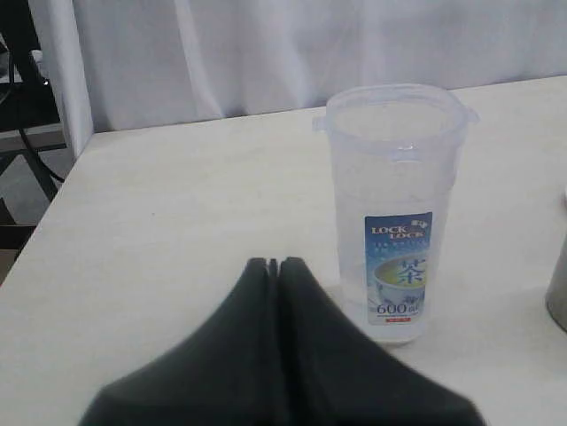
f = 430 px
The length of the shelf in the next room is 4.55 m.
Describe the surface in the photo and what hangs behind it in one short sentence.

It is a pale, smooth tabletop with a light-coloured curtain hanging behind it.

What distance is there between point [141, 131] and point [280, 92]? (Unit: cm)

22.0

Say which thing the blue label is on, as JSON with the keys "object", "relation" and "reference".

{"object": "blue label", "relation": "on", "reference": "clear plastic container"}

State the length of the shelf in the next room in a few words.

4.55 m

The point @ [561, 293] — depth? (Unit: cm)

31.0

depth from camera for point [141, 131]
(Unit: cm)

66.6

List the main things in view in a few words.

Clear labelled container, table, curtain, dark gripper, partial grey object

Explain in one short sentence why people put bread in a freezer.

Freezing bread slows mould and staling, so it keeps for longer.

